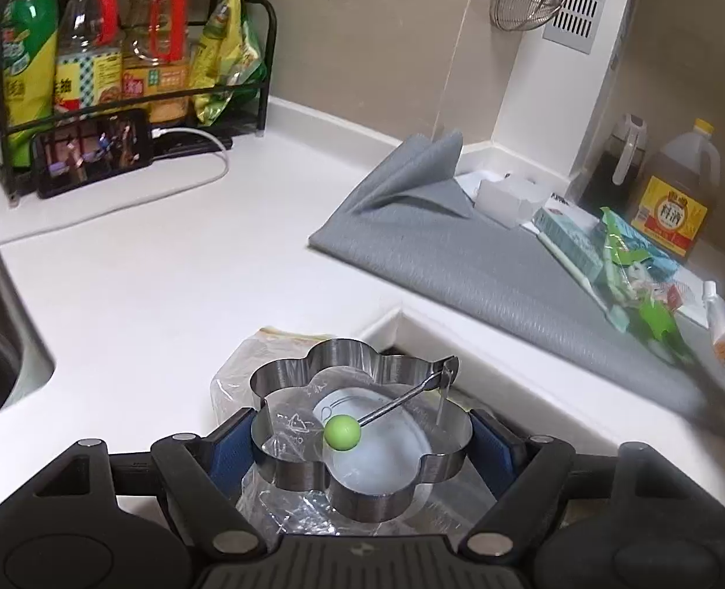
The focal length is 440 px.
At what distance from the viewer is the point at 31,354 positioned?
24.4 centimetres

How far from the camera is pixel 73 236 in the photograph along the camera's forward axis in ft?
1.174

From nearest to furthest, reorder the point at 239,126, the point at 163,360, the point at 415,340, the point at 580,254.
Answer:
the point at 163,360 → the point at 415,340 → the point at 580,254 → the point at 239,126

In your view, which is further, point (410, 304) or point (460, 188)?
point (460, 188)

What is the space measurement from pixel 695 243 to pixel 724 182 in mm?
162

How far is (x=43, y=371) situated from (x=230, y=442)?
21.8 centimetres

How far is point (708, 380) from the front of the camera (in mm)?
344

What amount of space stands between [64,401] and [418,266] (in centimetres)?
29.8

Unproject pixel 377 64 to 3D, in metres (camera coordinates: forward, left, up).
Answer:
(0.534, -0.019, 0.315)

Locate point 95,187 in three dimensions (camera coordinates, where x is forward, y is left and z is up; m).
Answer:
(0.440, 0.322, 0.133)

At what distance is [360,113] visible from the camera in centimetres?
58.4

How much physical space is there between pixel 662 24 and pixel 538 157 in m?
0.400

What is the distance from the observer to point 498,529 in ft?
0.204

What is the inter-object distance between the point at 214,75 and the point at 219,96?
1.31 inches

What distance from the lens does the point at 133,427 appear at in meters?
0.218

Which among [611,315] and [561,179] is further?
[561,179]

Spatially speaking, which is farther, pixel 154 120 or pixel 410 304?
pixel 154 120

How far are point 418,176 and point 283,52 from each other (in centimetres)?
32.8

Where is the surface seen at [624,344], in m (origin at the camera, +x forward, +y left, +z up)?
(0.357, -0.249, -0.046)

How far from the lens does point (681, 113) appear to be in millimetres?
603

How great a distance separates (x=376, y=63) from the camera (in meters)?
0.533

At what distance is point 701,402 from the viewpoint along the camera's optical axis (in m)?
0.312

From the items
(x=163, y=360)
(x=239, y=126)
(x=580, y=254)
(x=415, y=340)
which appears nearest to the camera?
(x=163, y=360)
